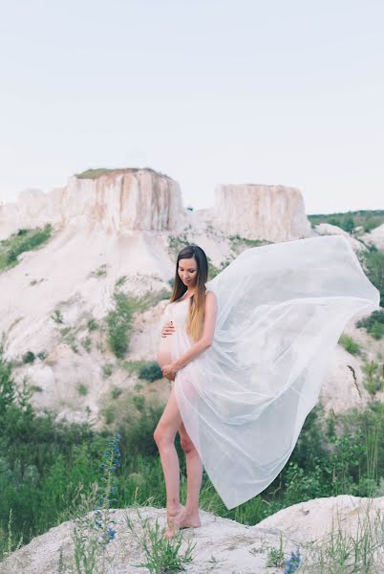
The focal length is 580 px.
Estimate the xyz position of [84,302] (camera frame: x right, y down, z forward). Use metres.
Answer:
(-4.18, 0.61, 22.77)

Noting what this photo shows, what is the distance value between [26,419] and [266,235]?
857 inches

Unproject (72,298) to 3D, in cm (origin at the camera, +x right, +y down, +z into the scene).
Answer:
(-479, 44, 2334)

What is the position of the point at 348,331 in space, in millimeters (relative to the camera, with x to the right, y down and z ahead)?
(5930, 1687, 22203)

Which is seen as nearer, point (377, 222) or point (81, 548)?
point (81, 548)

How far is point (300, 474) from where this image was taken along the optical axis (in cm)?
744

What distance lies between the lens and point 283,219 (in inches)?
1232

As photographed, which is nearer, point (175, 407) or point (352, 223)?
point (175, 407)

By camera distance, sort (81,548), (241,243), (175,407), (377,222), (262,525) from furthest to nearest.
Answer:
(377,222)
(241,243)
(262,525)
(175,407)
(81,548)

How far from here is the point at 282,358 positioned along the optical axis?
3703 millimetres

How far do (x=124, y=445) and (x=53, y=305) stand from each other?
1282 centimetres

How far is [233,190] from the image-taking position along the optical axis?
3131 centimetres

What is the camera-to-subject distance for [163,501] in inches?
244

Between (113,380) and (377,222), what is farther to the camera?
(377,222)

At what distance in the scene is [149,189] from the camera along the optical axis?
1081 inches

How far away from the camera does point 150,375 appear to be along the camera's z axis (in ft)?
57.5

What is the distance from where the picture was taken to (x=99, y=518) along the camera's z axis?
2553 mm

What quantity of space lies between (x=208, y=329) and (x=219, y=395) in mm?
404

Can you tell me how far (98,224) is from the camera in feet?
90.4

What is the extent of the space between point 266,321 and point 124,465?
5468 millimetres

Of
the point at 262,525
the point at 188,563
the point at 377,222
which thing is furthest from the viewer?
the point at 377,222

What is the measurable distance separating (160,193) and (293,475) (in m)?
21.1

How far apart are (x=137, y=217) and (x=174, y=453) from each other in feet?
77.6
